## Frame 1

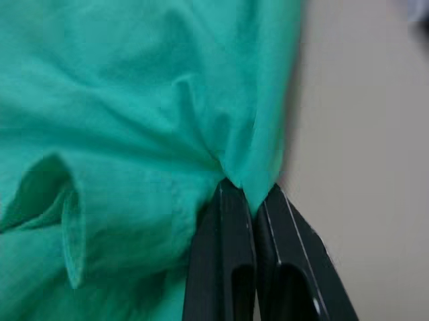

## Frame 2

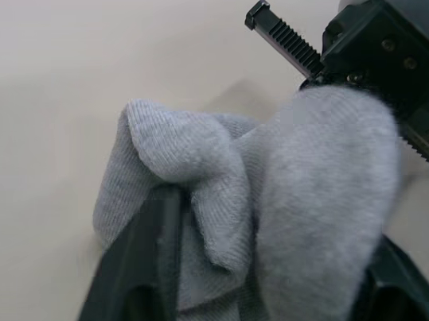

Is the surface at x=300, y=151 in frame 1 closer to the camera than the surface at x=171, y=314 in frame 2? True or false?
false
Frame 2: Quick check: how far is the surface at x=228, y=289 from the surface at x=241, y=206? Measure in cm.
2.4cm
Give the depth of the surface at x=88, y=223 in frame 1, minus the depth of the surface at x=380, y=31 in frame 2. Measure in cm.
-3.5cm
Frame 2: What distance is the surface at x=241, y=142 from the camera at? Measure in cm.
9.7cm
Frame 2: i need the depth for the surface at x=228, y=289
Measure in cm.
8.6cm
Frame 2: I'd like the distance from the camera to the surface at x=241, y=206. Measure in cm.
8.2cm
